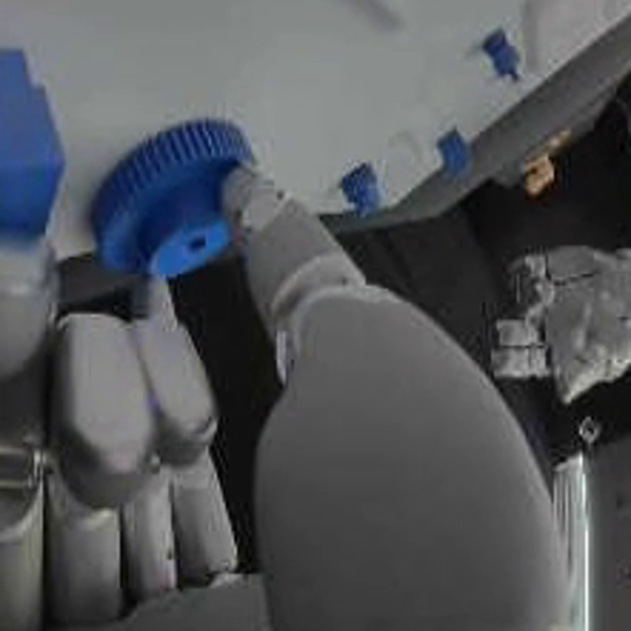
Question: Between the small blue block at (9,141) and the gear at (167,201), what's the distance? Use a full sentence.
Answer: In the real scene, the small blue block at (9,141) and the gear at (167,201) are separated by 7.0 cm, point to point.

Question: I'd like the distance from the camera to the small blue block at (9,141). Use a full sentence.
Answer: The z-distance from the camera to the small blue block at (9,141) is 4.9 cm.

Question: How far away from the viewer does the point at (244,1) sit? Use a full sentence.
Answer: The z-distance from the camera to the point at (244,1) is 9.0 cm.

